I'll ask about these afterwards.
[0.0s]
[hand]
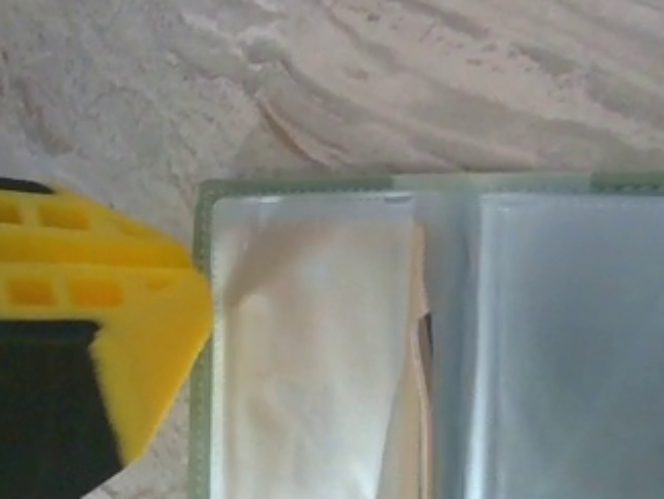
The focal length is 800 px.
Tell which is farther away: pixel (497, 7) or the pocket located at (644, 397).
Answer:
Pixel (497, 7)
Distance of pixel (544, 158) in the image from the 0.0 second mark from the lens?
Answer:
5.9 inches
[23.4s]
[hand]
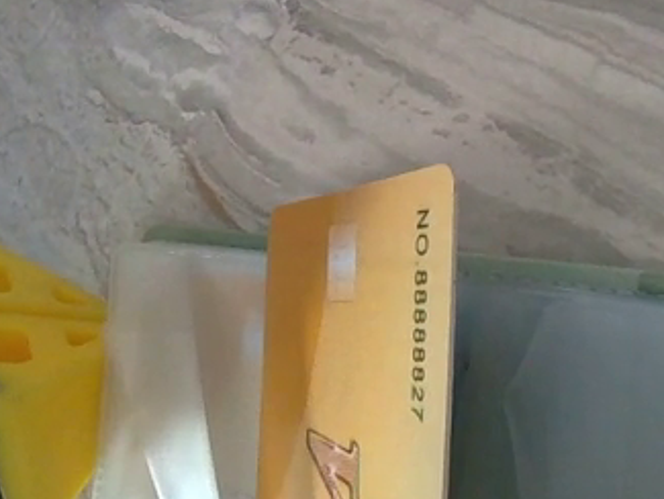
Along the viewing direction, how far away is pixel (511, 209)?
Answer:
4.9 inches
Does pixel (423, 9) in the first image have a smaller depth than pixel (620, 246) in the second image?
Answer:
No
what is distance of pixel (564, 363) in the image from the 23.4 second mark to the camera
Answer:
4.5 inches
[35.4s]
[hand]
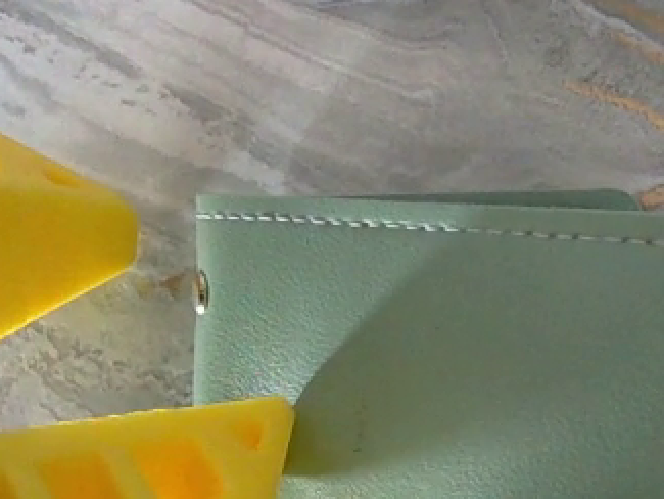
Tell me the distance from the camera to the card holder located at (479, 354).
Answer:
4.0 inches
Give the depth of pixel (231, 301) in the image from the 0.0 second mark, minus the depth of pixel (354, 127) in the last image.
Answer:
2.7 inches
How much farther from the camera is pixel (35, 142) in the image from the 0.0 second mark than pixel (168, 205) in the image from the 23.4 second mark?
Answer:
3.3 inches
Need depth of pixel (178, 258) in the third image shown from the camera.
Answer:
5.9 inches
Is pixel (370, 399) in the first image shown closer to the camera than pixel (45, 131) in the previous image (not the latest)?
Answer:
Yes
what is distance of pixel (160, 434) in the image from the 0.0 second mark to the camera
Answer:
8.6 inches
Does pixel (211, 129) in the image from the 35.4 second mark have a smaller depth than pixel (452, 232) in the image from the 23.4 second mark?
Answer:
No
